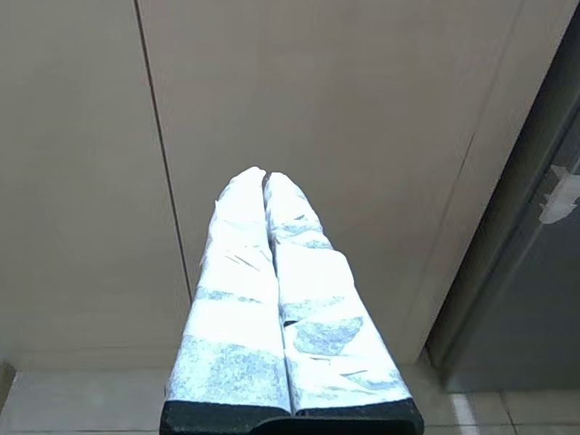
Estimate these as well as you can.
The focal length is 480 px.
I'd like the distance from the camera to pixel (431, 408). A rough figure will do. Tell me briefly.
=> The camera sees pixel (431, 408) at a depth of 114 centimeters.
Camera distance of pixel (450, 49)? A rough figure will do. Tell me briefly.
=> Relative to the camera, pixel (450, 49) sits at a depth of 64 centimeters.
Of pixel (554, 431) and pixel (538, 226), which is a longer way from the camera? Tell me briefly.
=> In this photo, of pixel (554, 431) and pixel (538, 226), the more distant one is pixel (554, 431).
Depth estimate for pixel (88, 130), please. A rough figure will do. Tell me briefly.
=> The distance between the lens and pixel (88, 130) is 65 centimeters.
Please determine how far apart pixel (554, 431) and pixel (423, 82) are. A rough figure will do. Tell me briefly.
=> The actual distance between pixel (554, 431) and pixel (423, 82) is close to 89 centimeters.
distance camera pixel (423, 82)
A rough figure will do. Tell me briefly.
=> Relative to the camera, pixel (423, 82) sits at a depth of 67 centimeters.
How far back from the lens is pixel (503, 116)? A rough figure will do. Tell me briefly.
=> The z-distance from the camera to pixel (503, 116) is 72 centimeters.
